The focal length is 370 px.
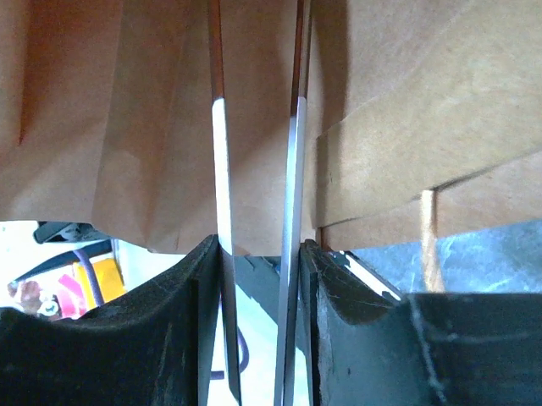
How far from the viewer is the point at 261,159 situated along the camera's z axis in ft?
0.604

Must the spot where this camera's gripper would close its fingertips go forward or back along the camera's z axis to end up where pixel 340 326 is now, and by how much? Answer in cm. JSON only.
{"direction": "back", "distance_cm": 8.9}

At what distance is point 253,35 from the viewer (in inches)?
6.83

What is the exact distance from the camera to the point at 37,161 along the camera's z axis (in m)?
0.159

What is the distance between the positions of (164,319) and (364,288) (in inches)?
1.87

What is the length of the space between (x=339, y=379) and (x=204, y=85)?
0.533ft

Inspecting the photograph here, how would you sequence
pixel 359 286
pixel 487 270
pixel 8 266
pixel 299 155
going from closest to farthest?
pixel 359 286
pixel 299 155
pixel 487 270
pixel 8 266

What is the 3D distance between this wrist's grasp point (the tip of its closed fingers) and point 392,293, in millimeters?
119

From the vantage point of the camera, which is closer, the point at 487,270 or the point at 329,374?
the point at 329,374

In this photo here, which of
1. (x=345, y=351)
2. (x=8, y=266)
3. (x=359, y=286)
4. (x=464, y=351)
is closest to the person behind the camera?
(x=464, y=351)

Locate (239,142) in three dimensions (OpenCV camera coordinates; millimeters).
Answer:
(-16, -30, 184)

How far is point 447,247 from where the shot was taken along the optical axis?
193mm

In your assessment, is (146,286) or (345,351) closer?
(345,351)

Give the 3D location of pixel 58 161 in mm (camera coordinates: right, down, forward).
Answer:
(-94, -19, 162)

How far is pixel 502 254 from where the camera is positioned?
0.172 meters

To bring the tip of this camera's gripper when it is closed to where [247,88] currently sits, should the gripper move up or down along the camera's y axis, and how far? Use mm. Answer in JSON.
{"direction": "up", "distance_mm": 74}

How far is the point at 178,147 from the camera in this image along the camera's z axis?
0.195m

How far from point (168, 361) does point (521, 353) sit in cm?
6.4

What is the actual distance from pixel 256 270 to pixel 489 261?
0.681 ft

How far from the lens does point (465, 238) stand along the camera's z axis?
18.5 centimetres

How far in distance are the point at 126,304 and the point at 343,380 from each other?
0.160ft

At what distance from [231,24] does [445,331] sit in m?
0.173

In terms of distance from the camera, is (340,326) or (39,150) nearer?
(340,326)

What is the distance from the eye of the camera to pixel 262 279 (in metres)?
0.338

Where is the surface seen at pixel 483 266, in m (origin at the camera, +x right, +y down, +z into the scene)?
(0.106, 0.031, 0.180)

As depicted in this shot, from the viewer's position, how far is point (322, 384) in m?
0.085

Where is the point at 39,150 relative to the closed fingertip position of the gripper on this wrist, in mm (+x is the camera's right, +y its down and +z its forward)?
(-97, -41, 10)
